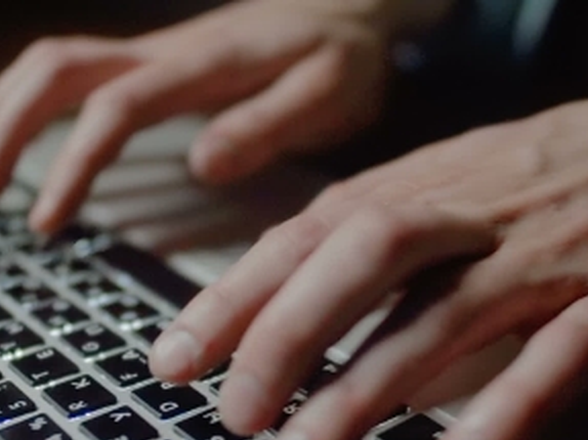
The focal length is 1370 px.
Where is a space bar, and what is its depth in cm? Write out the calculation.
Pixel: (150, 273)
Endpoints: (105, 248), (193, 297)
Apparent span = √((193 - 105)² + (297 - 248)²) = 101 px
Physical span ≈ 3.1 cm
Depth = focal length · physical span / apparent span = 1370 · 3.1 / 101 = 42.0 cm
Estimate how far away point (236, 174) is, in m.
0.491
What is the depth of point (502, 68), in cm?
56.7
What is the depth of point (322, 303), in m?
0.340
